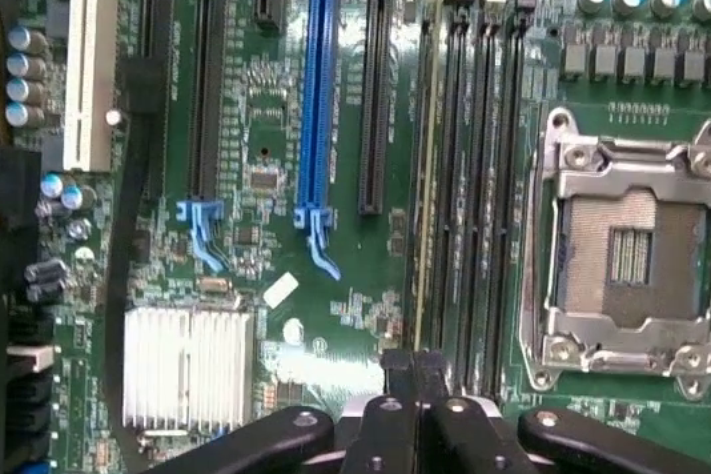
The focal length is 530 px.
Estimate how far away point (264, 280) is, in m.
0.195
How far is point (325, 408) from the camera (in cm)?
19.6
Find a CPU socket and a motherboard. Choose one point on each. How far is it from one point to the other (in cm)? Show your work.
CPU socket: pixel (633, 298), depth ≈ 18.9 cm
Motherboard: pixel (345, 116), depth ≈ 19.3 cm
Offset in the image plane ≈ 12.4 cm
Depth offset = 19.3 − 18.9 = 0.4 cm
Total distance = √(offset in the image plane² + depth offset²) = √(12.4² + 0.4²) = 12.4 cm
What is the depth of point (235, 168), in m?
0.194
